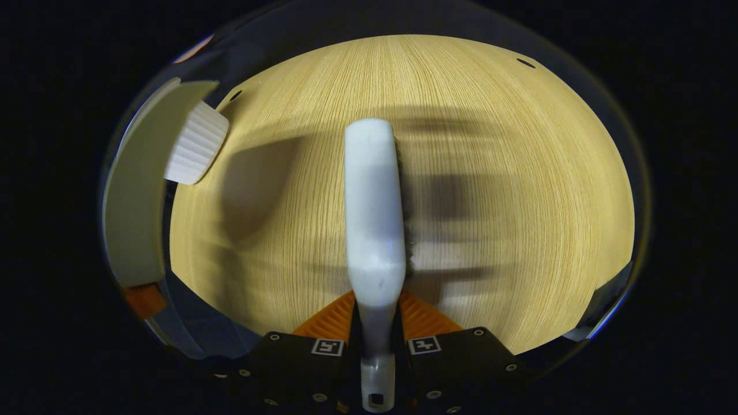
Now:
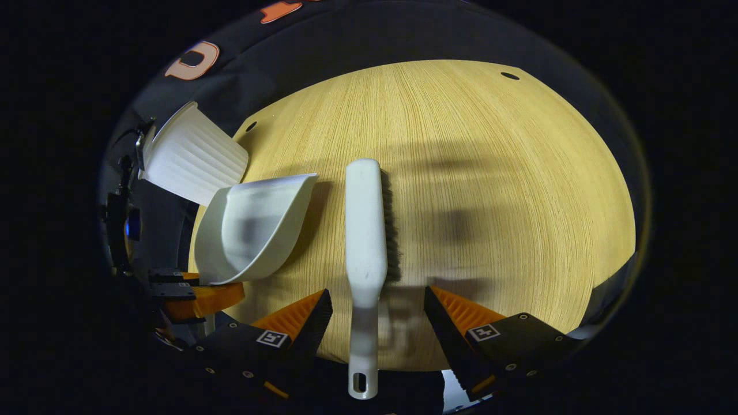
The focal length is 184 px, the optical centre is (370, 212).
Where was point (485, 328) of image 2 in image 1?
on the gripper
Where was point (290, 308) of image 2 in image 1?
on the gripper
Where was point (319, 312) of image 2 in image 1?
on the gripper
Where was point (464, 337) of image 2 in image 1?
on the gripper
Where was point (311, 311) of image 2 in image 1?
on the gripper
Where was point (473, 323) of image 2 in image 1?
on the gripper
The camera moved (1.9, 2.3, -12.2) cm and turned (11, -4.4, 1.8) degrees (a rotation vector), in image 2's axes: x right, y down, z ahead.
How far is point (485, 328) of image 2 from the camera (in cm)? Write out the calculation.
In image 1: it moves with the camera, so can't triangulate
Depth by eye ≈ 6.3 cm
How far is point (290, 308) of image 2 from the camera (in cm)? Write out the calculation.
In image 1: it moves with the camera, so can't triangulate
Depth by eye ≈ 9.9 cm
